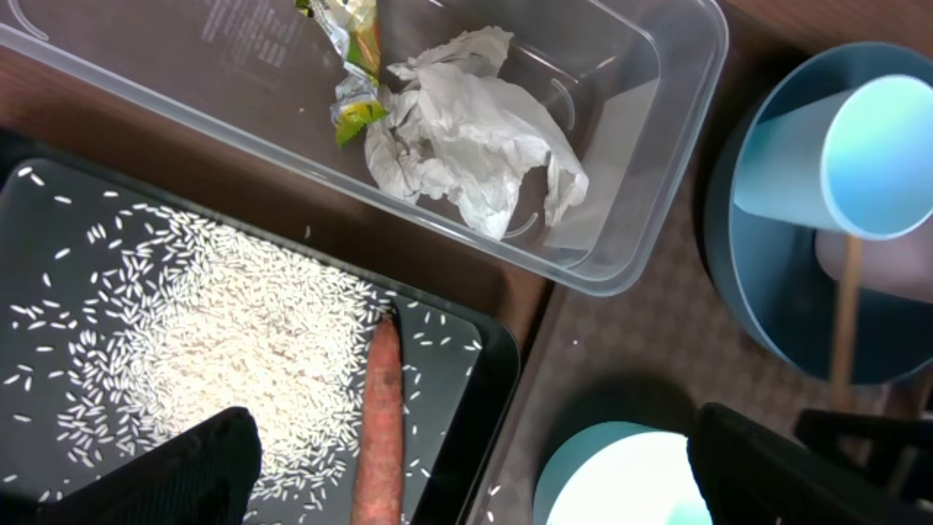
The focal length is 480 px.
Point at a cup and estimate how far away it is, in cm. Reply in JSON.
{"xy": [866, 161], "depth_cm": 27.0}
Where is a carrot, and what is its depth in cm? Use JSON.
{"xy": [376, 495], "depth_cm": 24.3}
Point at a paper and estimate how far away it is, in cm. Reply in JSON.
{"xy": [468, 131], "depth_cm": 21.4}
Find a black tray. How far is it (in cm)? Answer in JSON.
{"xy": [458, 407], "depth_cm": 27.6}
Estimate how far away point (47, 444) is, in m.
0.230
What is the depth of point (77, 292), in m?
0.229
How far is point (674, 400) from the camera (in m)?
0.307
